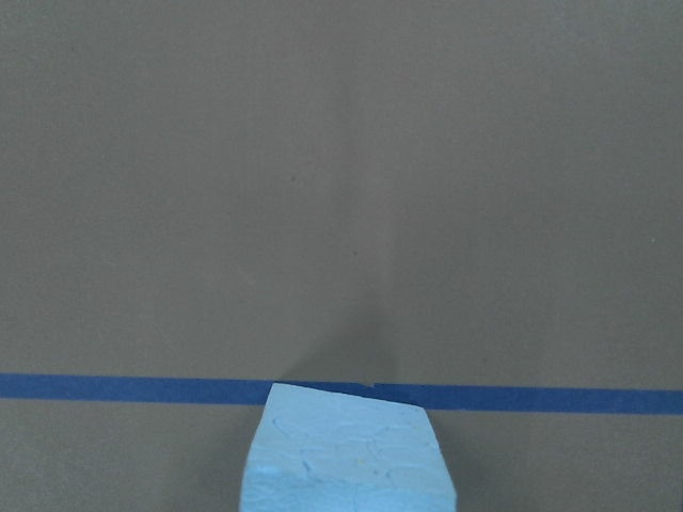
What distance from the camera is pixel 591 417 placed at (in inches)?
7.62

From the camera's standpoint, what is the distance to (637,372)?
0.192m

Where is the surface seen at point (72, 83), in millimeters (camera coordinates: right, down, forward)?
(-97, -63, 177)

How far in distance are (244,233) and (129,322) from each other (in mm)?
56

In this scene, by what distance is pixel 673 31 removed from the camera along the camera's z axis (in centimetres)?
17.8

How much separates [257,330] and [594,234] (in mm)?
132

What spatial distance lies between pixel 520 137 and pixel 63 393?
0.197m

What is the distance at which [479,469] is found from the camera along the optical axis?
7.68 inches

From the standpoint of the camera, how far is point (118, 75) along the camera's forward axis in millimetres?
177

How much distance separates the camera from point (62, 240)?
18.3 centimetres

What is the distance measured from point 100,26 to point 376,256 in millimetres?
128

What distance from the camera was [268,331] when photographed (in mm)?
188

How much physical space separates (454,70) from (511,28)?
0.083 feet

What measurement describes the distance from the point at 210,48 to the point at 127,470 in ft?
0.535

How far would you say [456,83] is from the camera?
0.587 ft

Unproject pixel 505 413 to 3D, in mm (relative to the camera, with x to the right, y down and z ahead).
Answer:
(64, 60, 193)

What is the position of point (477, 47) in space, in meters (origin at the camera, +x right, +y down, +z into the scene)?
(0.049, -0.076, 0.178)

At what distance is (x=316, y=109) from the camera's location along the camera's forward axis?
17.9 cm
